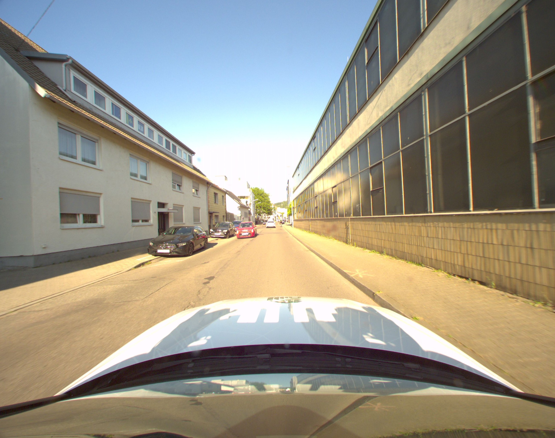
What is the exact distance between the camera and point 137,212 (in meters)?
12.8

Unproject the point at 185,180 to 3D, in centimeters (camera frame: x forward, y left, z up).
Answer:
(1918, 890, 342)

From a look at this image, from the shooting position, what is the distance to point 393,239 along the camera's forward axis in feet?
21.5

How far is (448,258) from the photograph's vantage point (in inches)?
179

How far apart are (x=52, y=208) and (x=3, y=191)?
1.38 metres

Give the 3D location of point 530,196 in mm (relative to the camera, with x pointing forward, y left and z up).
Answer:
(3157, -3791, 323)

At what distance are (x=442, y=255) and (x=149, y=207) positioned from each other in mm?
15684

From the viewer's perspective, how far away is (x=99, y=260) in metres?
8.58

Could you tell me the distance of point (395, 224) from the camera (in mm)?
6413

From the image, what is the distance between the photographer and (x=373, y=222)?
779 cm

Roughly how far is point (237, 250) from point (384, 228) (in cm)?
664

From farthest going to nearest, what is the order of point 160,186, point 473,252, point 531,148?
point 160,186, point 473,252, point 531,148

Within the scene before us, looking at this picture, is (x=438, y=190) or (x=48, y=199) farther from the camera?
(x=48, y=199)

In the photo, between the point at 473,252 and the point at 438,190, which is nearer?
the point at 473,252

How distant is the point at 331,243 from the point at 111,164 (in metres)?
12.2

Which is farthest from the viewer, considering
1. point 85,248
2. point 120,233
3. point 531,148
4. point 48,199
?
point 120,233

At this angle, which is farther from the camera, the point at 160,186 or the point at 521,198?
the point at 160,186

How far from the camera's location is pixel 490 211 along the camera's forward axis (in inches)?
144

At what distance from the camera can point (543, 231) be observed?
2.95 meters

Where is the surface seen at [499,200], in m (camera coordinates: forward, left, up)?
(3.60, -3.77, 0.30)

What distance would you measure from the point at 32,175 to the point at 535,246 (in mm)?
13389

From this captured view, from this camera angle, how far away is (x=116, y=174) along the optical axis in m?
11.1

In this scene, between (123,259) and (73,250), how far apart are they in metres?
2.18
